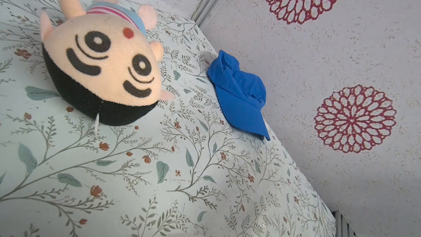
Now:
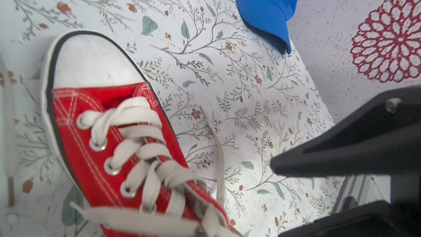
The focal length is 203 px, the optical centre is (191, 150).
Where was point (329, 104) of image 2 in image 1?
[305, 171]
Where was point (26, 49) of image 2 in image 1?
out of view
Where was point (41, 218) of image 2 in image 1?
out of view
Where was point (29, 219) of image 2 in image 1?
out of view
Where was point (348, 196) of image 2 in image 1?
out of view
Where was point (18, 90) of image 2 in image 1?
out of view
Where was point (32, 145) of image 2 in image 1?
out of view
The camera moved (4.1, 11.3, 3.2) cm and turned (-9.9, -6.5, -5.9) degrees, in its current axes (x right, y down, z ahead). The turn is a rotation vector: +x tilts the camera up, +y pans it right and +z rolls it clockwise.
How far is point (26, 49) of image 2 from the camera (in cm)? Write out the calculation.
In image 1: out of view, so can't triangulate
Estimated depth ≈ 15.1 cm
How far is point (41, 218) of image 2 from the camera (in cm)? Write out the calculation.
In image 1: out of view, so can't triangulate
Estimated depth ≈ 12.6 cm
